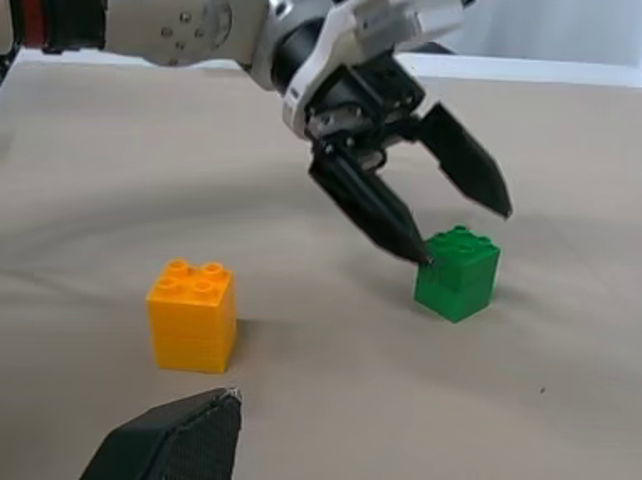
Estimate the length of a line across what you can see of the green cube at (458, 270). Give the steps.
Real size: about 4.8 cm
Opposite edges: (445, 316), (470, 232)
Size in the image = sqrt((470 - 445)^2 + (316 - 232)^2) = 88 px
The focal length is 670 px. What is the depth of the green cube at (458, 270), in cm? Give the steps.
Distance from the camera = focal length * real size / size in the image = 670 * 4.8 / 88 = 36.5 cm
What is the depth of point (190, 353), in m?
0.293
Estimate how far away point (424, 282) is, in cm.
36.1
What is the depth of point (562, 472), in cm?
27.6
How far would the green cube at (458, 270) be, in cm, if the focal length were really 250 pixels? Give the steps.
Distance from the camera = focal length * real size / size in the image = 250 * 4.8 / 88 = 13.6 cm
